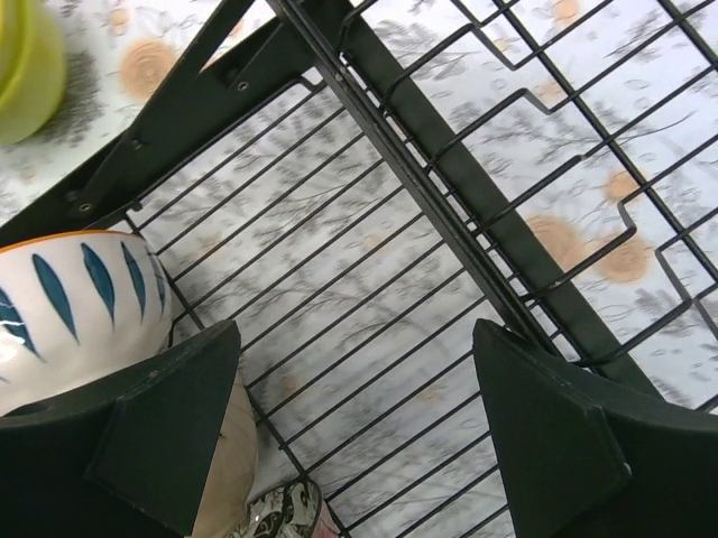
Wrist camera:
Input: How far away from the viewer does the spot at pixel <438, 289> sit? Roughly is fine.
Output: about 0.25 meters
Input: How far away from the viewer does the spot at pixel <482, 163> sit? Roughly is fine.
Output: about 0.25 meters
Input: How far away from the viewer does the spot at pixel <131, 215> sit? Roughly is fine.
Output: about 0.27 meters
